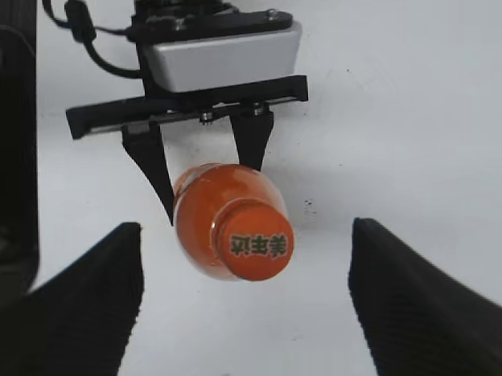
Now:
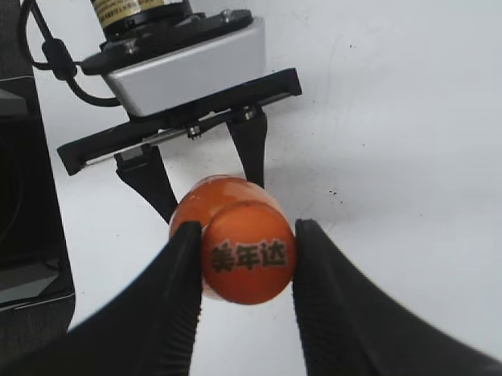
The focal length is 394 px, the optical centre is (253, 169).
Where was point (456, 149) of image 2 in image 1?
[422, 182]
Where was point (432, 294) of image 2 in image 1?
hidden
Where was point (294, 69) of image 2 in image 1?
[305, 77]
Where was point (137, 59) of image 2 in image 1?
[183, 37]
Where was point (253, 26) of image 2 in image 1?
[291, 30]
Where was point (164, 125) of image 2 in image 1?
[175, 106]
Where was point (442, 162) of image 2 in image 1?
[407, 192]
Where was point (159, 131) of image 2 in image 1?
[168, 111]
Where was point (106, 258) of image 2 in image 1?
[76, 228]
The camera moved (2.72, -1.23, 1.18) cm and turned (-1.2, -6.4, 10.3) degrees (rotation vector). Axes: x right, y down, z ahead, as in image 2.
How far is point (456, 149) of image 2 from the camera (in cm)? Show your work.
Match in image 1: (422, 182)
Lens distortion: small
Without the rotation = (422, 182) rotated by (1.2, 6.4, -10.3) degrees = (476, 138)
Parallax in x = 476 - 456 = 20 px
Pixels from centre = 476 - 253 = 223 px
Depth = (focal length · move right - pixels from centre · move ahead) / parallax = (394 · 2.72 - 223 · 1.18) / 20 = (1071.68 - 263.14) / 20 = 808.54 / 20 = 40.4 cm
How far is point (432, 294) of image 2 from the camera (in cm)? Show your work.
Match in image 1: hidden, so can't triangulate
Depth ≈ 40.2 cm
